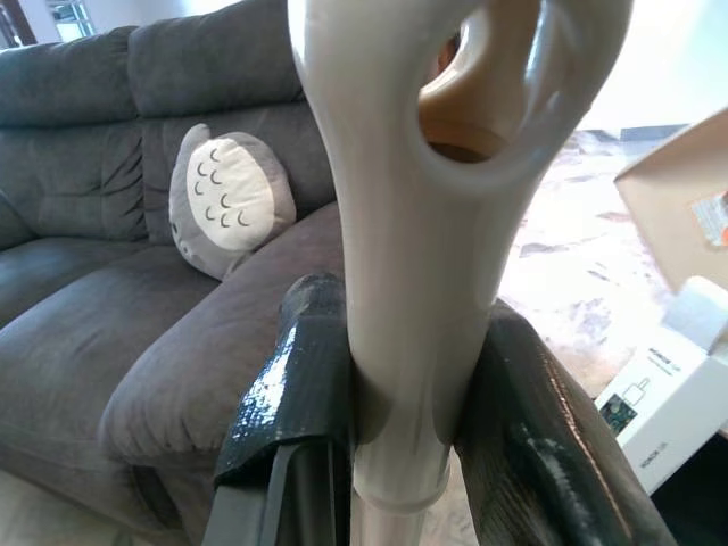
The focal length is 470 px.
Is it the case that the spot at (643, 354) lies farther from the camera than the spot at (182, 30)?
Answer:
No
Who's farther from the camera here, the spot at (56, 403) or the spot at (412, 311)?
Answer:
For the spot at (56, 403) versus the spot at (412, 311), the deeper object is the spot at (56, 403).
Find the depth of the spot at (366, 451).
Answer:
The camera's distance to the spot at (366, 451) comes out to 3.3 inches.
